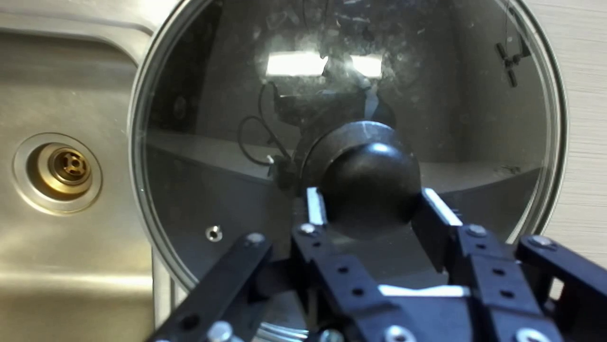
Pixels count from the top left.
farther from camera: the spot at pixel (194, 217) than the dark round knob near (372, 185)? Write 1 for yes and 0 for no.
1
